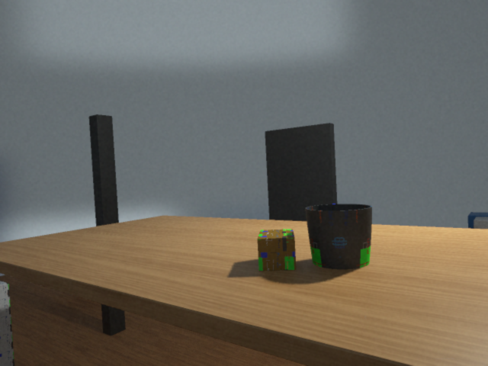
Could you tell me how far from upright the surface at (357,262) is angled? 6°
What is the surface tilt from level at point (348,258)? 84°
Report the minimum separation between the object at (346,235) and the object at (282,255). 2.7cm
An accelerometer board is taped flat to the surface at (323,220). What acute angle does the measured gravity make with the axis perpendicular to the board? 86°
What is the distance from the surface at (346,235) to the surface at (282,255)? 11.9cm
